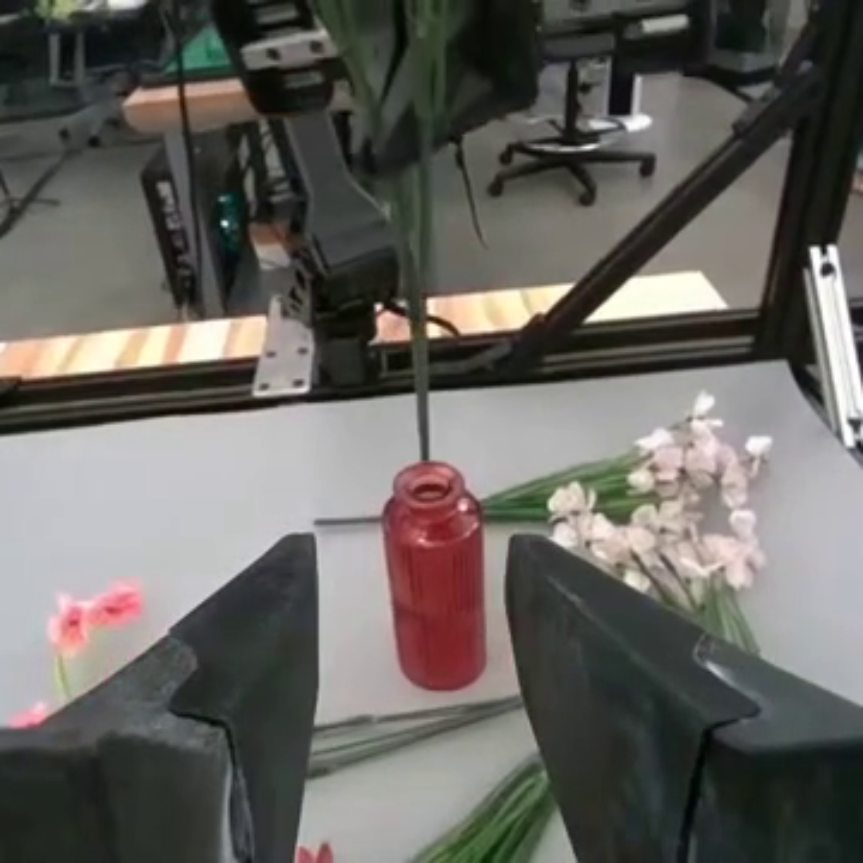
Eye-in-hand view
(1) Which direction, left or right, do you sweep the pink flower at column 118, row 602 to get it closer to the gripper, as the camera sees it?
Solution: right
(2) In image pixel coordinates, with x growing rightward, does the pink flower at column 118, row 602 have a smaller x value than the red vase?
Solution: yes
